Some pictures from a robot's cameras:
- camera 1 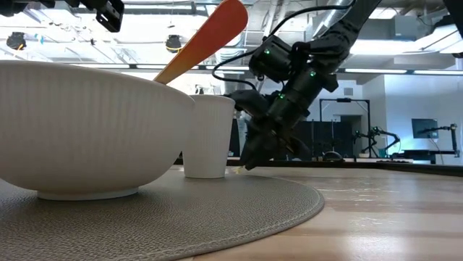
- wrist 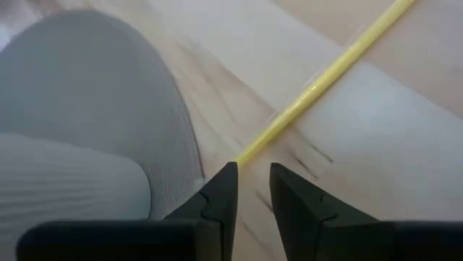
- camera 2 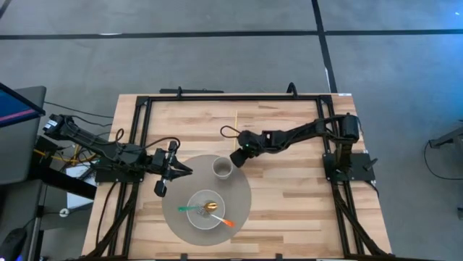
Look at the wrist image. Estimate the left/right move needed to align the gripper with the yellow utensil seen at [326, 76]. 3.3 cm right
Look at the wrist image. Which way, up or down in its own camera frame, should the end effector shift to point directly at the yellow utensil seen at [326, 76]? Up
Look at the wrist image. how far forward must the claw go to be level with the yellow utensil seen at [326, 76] Approximately 1.5 cm
